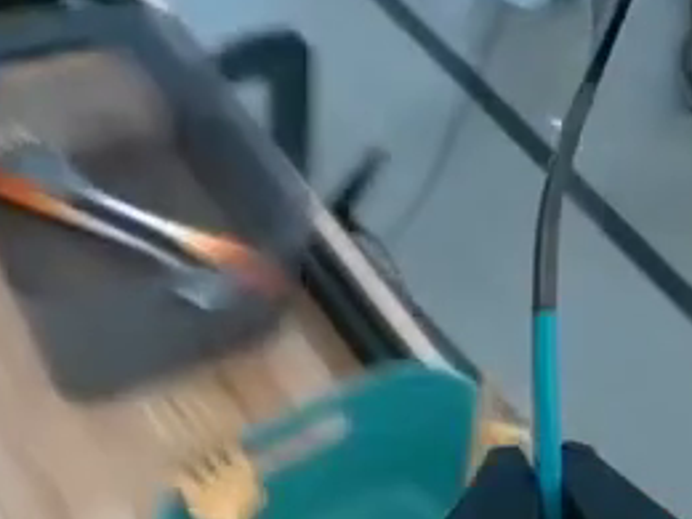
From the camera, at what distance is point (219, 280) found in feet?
1.52

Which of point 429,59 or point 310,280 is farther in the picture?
point 429,59

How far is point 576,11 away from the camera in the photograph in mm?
2393

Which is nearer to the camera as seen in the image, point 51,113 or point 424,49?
point 51,113

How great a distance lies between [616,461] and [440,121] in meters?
0.91

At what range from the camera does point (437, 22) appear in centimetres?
226.3

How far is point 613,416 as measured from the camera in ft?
4.78

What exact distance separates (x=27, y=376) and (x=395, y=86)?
66.84 inches

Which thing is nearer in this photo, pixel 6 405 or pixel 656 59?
pixel 6 405

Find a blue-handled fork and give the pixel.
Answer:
(554, 166)

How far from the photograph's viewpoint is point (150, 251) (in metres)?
0.49

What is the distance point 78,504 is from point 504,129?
1715 mm

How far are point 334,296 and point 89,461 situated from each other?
147 mm

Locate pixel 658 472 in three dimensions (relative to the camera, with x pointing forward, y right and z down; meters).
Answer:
(1.382, 0.530, 0.360)

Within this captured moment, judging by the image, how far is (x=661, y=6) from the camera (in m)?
2.42

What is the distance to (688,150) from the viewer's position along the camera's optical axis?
1987mm

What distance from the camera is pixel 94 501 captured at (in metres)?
0.40

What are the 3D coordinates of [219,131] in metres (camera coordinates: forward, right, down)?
(0.538, -0.072, -0.075)
